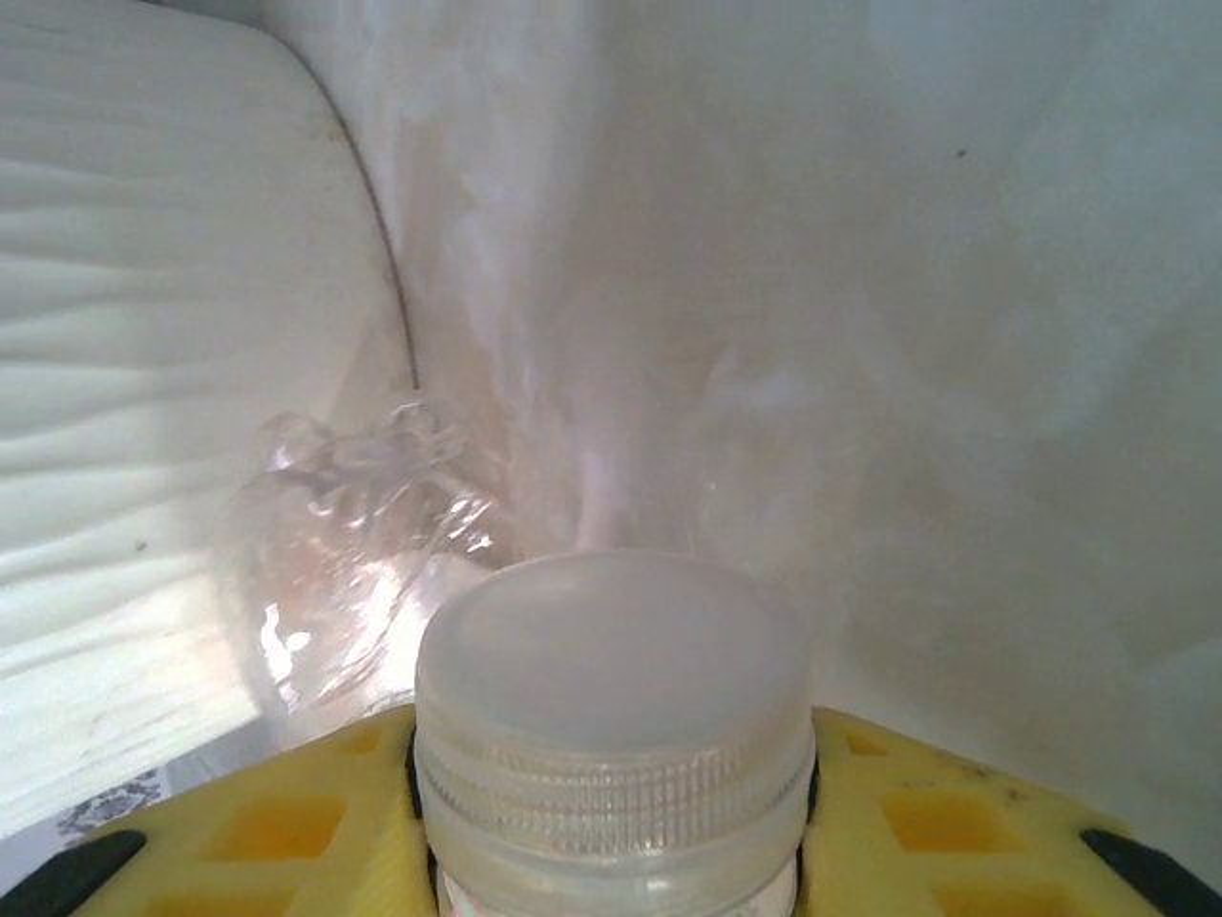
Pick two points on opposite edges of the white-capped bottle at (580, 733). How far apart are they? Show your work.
Physical span ≈ 4.0 cm
Edge pixels: (415, 733), (812, 733)
Span in the image = 812 - 415 = 397 px
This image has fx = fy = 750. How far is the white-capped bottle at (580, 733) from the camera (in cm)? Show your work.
Distance from the camera = focal length · physical span / span in the image = 750 · 4.0 / 397 = 7.6 cm
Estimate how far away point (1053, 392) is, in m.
0.079
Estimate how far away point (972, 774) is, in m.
0.073
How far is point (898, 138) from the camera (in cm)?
8.6
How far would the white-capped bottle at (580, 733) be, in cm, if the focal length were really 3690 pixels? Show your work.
Distance from the camera = focal length · physical span / span in the image = 3690 · 4.0 / 397 = 37.2 cm
